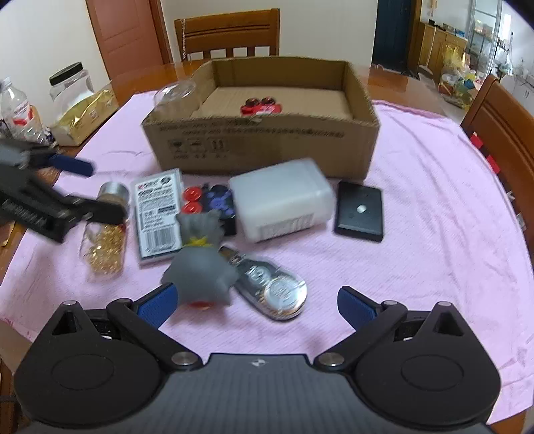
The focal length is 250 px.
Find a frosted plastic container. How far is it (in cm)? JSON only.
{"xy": [282, 198], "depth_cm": 20.8}
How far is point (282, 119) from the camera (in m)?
0.21
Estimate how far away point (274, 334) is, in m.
0.18
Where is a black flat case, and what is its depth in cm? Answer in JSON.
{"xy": [360, 210], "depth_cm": 23.5}
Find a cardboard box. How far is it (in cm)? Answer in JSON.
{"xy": [260, 147], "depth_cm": 24.6}
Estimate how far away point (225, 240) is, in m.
0.23
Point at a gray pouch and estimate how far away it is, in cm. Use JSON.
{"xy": [200, 267], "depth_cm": 17.6}
